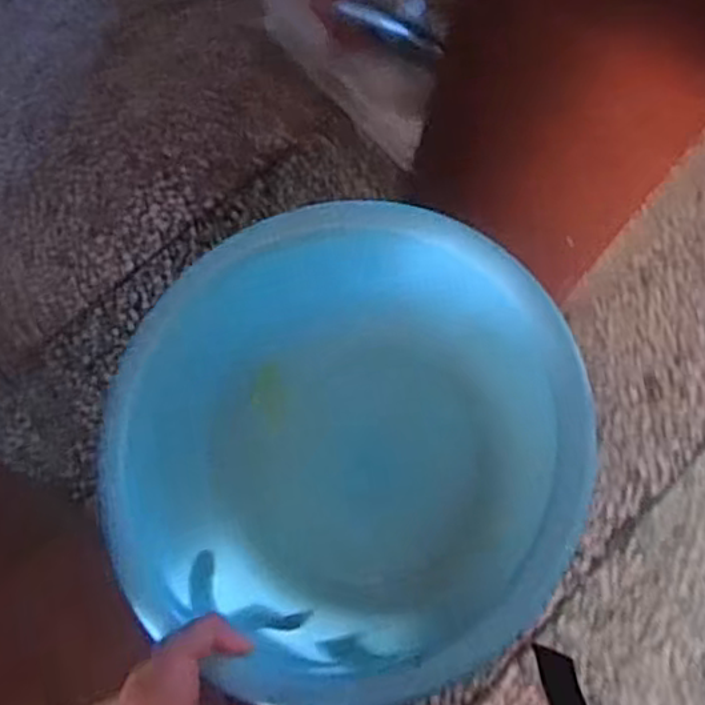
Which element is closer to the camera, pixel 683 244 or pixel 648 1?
pixel 648 1

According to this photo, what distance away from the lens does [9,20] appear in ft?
5.228

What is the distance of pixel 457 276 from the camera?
22.05 inches

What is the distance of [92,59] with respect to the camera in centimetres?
157.5

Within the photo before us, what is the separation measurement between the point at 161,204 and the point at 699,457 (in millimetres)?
984

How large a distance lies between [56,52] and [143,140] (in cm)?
26.0

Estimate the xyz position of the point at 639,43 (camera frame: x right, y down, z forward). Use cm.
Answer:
(29.6, -32.1, 89.1)

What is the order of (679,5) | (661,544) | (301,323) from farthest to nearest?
(661,544) > (679,5) > (301,323)

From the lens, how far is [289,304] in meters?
0.628

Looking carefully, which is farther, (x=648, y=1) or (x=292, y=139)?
(x=292, y=139)

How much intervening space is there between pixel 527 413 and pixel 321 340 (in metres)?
0.165

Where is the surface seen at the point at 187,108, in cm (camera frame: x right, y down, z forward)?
(-30.7, -45.3, 156.1)

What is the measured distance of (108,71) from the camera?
1.569 meters

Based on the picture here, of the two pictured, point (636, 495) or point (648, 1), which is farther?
point (636, 495)

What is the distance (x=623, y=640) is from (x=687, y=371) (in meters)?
0.441

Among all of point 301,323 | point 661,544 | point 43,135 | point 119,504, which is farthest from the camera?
point 43,135

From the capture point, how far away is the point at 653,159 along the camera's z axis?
1.002 metres

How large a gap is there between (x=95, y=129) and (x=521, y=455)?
1.251m

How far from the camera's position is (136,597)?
1.735ft

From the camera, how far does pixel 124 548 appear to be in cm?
54.0

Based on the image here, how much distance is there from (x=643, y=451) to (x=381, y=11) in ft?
2.649

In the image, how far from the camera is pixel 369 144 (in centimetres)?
153.3

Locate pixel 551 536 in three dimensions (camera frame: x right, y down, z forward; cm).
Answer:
(10.5, 9.7, 48.2)
